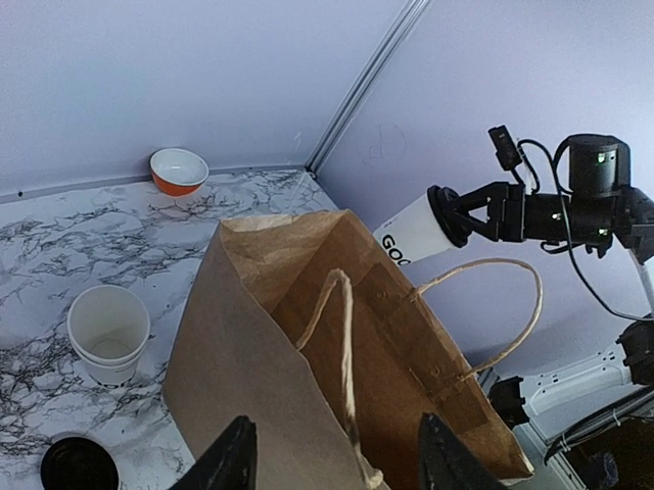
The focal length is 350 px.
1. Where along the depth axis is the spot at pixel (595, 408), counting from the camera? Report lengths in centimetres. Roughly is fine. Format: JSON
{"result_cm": 58}
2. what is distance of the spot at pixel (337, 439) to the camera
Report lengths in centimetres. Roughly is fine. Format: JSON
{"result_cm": 15}
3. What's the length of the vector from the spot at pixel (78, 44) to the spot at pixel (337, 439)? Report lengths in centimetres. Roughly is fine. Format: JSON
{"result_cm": 59}
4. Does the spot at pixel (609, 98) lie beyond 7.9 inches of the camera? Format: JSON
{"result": true}
